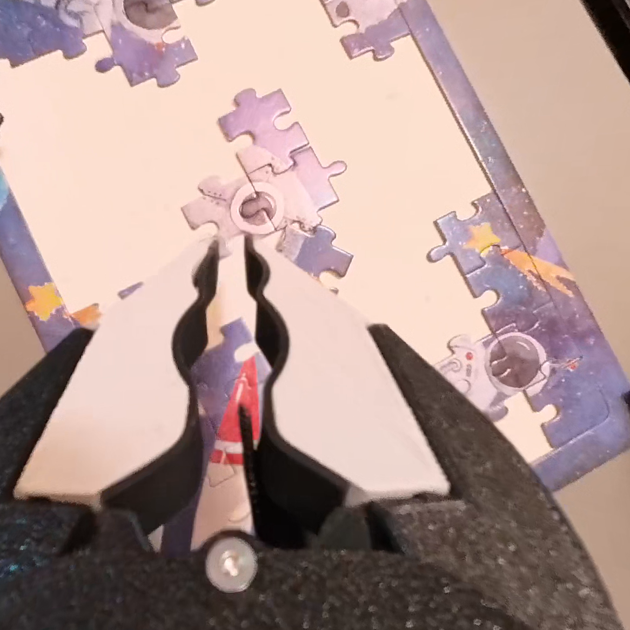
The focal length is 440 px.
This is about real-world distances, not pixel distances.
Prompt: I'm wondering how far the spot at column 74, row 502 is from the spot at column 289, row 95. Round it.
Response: ~18cm

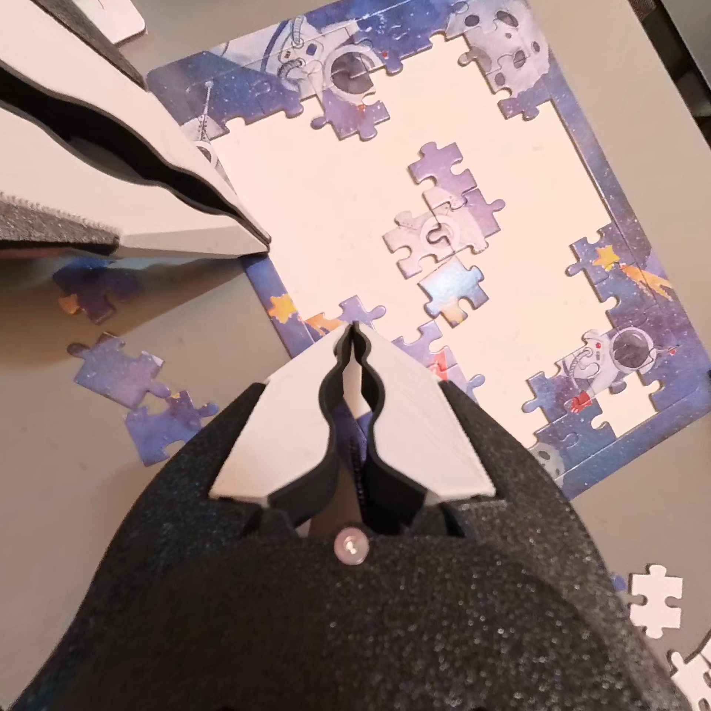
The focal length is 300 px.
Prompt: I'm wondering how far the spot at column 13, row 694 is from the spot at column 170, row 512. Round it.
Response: ~19cm

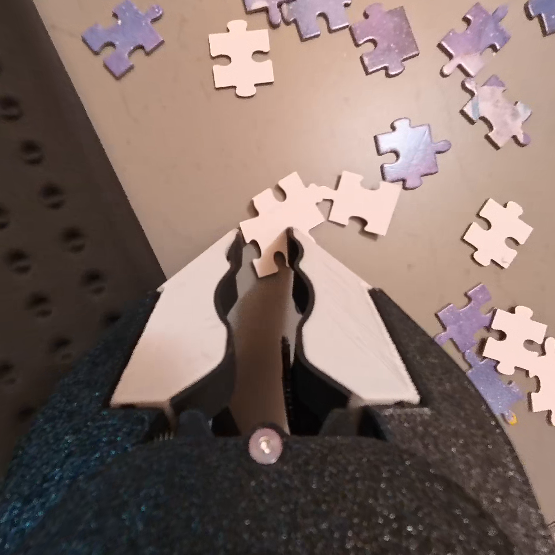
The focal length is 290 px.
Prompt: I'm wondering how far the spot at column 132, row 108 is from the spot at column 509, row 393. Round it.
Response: ~26cm

